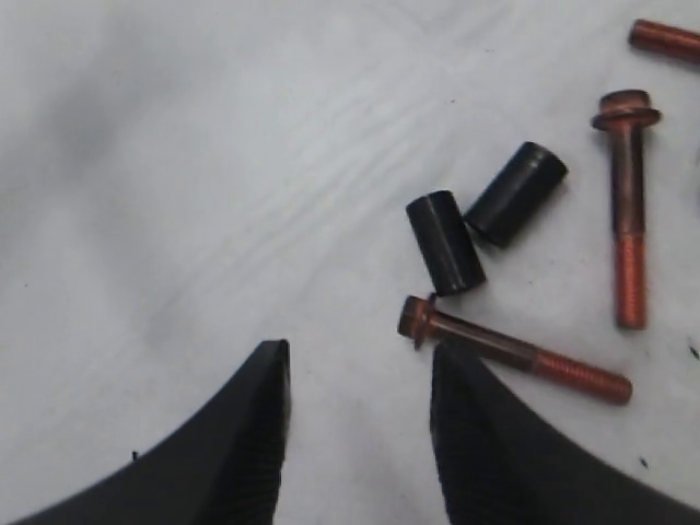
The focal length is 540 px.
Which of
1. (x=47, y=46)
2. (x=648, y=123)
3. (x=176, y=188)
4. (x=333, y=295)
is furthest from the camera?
(x=47, y=46)

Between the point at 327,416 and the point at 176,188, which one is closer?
the point at 327,416

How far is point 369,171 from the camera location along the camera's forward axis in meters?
0.21

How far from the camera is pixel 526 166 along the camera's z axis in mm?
181

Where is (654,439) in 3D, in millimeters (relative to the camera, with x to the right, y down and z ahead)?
(95, 63, 172)

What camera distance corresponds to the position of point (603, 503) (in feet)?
0.20

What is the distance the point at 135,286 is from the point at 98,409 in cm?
5.2

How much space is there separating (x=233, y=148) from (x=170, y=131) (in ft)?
0.11

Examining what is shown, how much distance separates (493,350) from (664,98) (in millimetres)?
104

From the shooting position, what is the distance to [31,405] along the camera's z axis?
23.4 centimetres

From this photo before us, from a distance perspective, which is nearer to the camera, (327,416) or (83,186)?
(327,416)

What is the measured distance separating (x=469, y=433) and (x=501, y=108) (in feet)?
0.46

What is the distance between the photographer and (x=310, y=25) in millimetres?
229

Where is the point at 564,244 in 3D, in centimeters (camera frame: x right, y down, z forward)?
(7.3, 0.2, 18.8)

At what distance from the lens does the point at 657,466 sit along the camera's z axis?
0.17 metres

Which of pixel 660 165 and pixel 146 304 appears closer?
pixel 660 165

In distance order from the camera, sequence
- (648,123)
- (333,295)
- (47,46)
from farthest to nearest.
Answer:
(47,46) > (333,295) > (648,123)

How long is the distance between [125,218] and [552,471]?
0.706 ft

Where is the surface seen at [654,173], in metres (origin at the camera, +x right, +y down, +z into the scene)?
(0.101, -0.022, 0.183)

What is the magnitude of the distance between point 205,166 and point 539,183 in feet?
0.45

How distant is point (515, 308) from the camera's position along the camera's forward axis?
0.619 feet

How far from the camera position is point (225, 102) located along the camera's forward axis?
0.23 meters

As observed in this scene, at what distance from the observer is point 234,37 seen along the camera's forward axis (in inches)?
9.40
